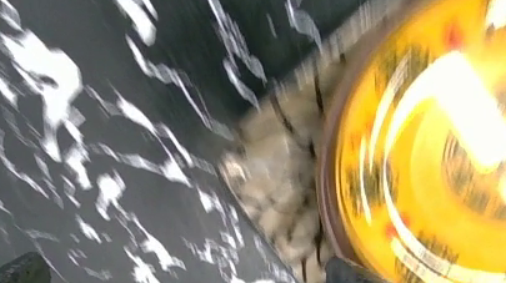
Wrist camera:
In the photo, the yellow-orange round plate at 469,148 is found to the right of the gripper.
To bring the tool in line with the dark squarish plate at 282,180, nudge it right.
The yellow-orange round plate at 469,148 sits 18 cm from the camera.
